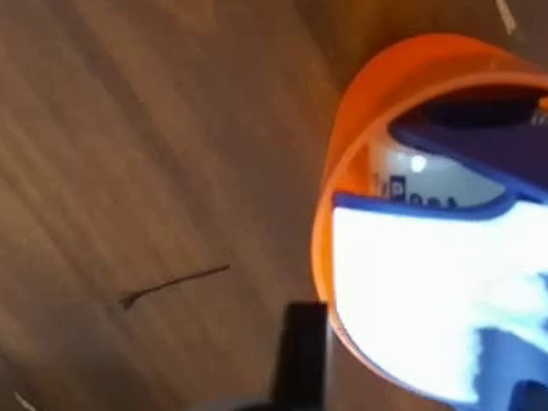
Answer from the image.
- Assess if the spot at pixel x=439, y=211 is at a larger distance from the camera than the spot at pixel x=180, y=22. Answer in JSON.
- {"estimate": false}
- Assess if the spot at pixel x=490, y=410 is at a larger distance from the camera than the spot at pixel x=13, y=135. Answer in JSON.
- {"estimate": false}
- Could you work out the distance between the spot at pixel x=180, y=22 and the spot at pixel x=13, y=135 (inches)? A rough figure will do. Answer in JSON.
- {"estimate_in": 2}
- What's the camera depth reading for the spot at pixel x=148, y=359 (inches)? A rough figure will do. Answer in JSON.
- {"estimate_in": 12}
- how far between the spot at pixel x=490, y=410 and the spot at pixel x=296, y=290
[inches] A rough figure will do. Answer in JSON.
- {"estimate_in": 5}
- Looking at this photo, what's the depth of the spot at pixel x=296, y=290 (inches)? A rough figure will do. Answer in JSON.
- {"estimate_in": 12}
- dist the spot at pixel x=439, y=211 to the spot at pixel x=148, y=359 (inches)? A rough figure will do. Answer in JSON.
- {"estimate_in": 6}
